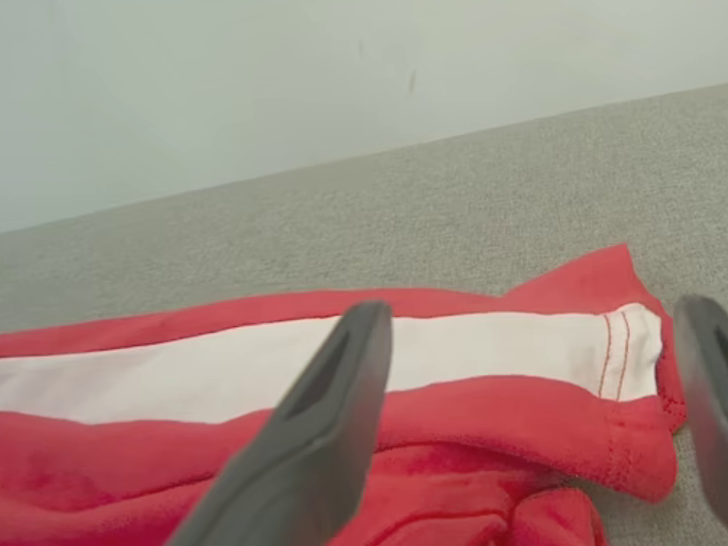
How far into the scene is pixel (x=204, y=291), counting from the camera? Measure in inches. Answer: Roughly 14.2 in.
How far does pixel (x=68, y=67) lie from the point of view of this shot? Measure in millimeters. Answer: Roughly 721 mm.
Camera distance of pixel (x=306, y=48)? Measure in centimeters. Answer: Roughly 65.8 cm.
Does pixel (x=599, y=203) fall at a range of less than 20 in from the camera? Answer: Yes.
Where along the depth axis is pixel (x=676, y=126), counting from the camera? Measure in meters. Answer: Roughly 0.371 m.
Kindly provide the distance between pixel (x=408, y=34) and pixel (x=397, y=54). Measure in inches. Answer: Roughly 0.8 in.
